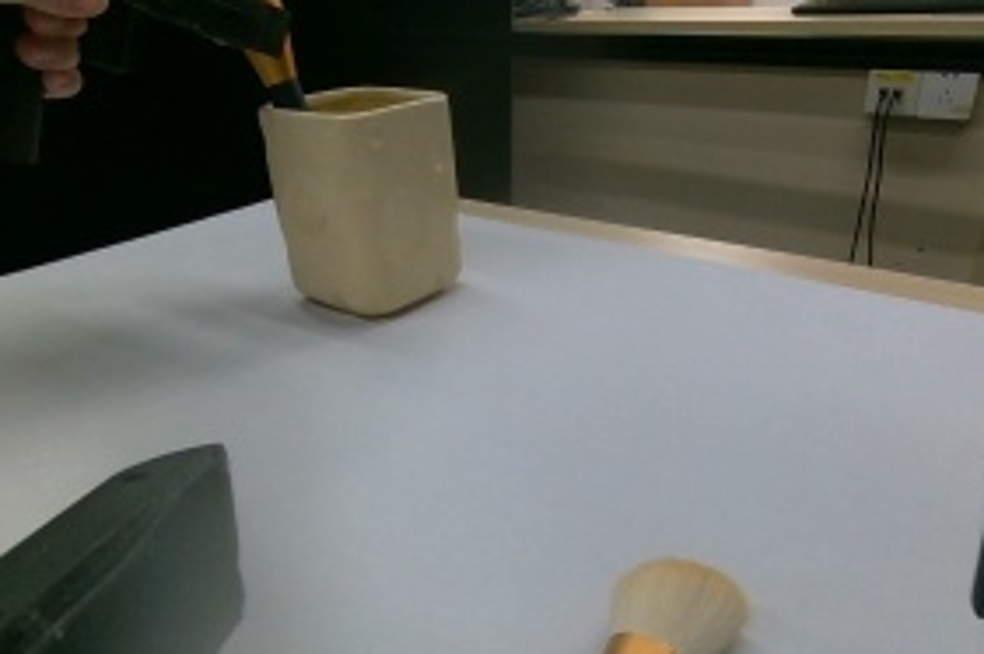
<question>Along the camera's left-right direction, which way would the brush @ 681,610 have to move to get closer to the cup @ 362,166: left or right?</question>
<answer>left</answer>
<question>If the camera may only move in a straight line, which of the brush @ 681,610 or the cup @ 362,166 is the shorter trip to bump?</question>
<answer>the brush</answer>
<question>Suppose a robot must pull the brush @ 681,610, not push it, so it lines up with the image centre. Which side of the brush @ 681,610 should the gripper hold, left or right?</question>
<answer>left</answer>
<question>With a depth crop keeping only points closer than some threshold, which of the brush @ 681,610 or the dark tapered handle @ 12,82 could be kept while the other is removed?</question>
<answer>the brush</answer>
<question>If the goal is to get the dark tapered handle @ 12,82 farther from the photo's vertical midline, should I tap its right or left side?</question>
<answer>right</answer>
